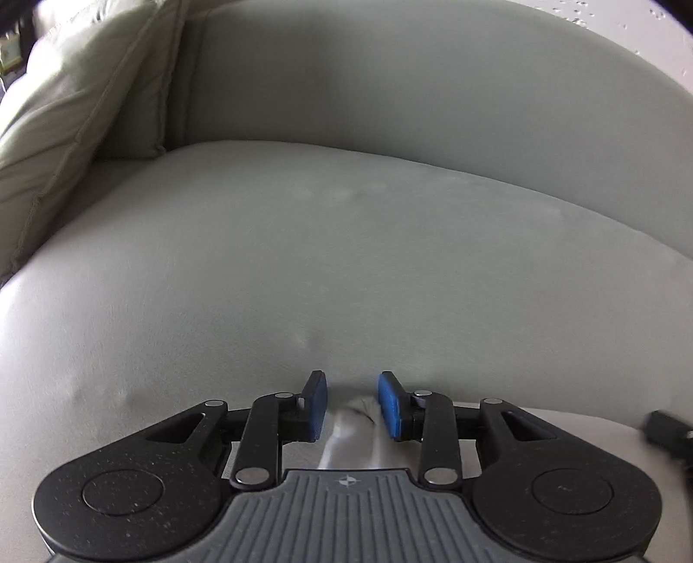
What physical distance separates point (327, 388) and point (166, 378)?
3.29 inches

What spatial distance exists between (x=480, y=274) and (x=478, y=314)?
34 millimetres

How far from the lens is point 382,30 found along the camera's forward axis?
28.9cm

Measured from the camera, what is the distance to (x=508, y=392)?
138 millimetres

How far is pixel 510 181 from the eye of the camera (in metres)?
0.315

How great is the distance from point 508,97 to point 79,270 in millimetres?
478

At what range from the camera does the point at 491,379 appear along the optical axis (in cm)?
14.3

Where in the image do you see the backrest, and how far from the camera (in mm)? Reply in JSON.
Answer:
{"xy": [411, 78], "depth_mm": 307}

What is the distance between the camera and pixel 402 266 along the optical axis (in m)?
0.197

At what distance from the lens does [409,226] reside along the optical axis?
0.741 ft

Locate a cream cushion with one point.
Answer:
(78, 99)

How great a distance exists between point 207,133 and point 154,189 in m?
0.168

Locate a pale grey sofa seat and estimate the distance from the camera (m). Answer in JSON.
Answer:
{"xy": [346, 260], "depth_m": 0.202}

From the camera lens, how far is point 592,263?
199 millimetres

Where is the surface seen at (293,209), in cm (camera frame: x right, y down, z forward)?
(-4.6, -7.8, 24.8)

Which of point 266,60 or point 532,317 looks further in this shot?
point 266,60

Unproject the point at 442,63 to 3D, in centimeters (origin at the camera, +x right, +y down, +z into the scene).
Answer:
(10.6, -28.3, 28.8)

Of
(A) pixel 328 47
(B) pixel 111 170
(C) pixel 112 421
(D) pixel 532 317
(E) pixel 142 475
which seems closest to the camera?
(E) pixel 142 475

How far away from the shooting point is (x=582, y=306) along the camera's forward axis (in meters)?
0.171

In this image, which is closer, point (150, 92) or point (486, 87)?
point (486, 87)
